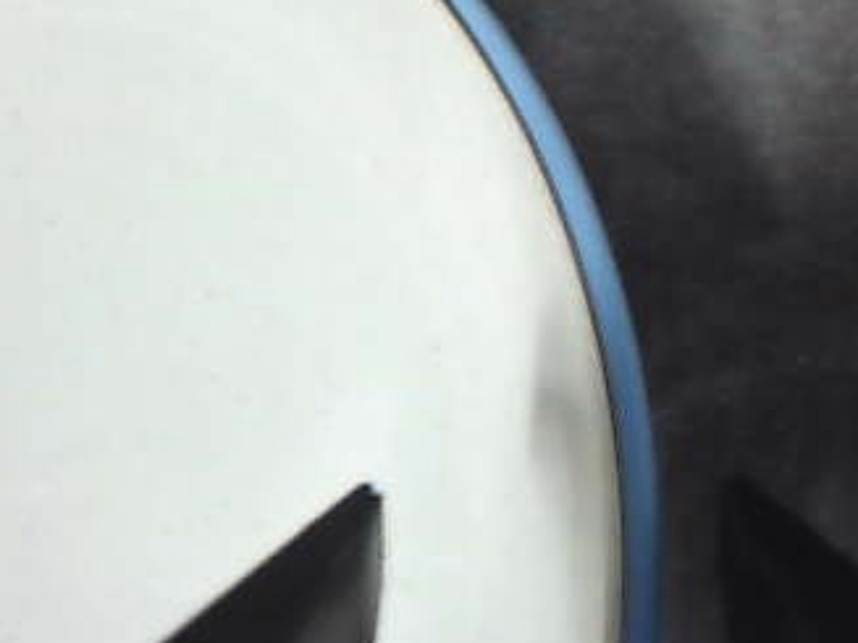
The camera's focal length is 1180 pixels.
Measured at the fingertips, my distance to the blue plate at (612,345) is 2.0 cm.
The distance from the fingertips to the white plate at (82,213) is 9.4 cm.
